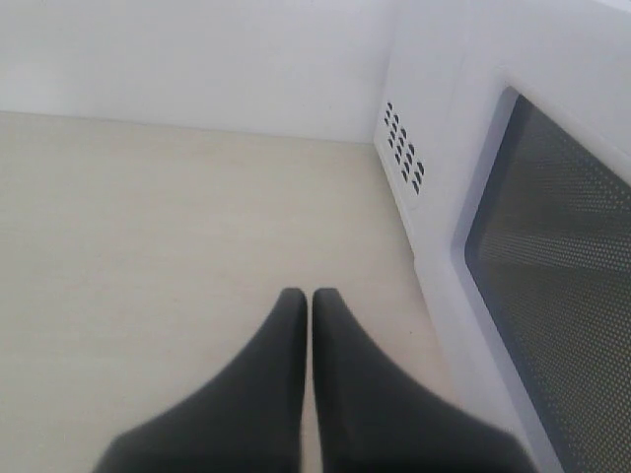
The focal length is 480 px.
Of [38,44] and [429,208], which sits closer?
[429,208]

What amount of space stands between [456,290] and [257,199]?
0.818 feet

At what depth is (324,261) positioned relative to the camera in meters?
0.45

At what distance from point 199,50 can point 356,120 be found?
219 mm

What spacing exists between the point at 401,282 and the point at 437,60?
0.655ft

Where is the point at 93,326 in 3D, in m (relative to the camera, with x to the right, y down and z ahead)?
(-0.161, 0.082, 0.358)

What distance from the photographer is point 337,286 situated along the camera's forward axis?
423mm

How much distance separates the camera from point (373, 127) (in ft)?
2.18

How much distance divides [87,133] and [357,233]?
37.7 centimetres

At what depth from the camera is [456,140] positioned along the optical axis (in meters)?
0.37

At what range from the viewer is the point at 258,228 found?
1.592ft

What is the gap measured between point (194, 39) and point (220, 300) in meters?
0.35

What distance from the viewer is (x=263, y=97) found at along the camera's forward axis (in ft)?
2.08

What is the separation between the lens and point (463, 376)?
0.34 metres

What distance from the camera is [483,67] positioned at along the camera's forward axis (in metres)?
0.34

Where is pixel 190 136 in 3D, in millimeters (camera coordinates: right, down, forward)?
(-164, -105, 650)

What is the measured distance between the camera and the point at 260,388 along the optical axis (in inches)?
2.77

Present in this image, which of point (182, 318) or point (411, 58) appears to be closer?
point (182, 318)

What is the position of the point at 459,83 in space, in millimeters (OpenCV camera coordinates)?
(113, -102, 377)

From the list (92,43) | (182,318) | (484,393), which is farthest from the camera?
(92,43)

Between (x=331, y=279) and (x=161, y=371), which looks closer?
(x=161, y=371)

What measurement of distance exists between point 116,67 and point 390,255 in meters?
0.41

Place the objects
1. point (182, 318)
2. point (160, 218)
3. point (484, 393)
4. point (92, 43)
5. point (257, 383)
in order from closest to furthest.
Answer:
point (257, 383) → point (484, 393) → point (182, 318) → point (160, 218) → point (92, 43)
